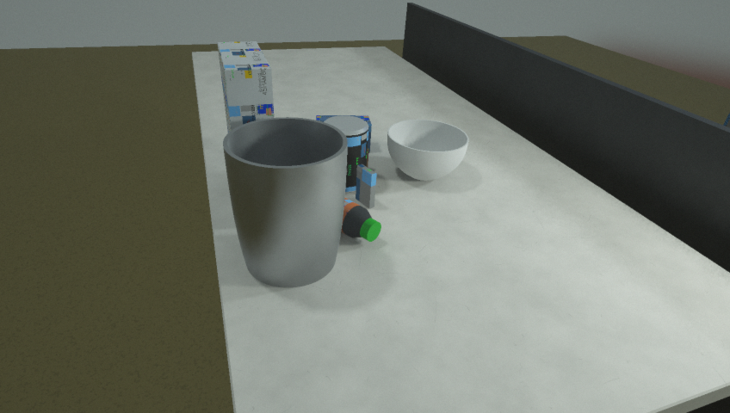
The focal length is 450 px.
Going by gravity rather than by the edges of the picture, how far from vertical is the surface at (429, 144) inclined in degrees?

31 degrees

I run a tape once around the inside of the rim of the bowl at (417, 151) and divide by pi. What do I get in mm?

135 millimeters

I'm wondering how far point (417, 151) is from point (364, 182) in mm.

103 millimeters

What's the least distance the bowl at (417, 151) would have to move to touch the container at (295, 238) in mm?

189 millimeters

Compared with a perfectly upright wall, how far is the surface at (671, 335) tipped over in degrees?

90 degrees

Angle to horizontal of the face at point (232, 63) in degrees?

0 degrees

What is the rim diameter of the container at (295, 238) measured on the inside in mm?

128 millimeters

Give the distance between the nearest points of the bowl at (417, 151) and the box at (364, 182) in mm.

77 millimeters

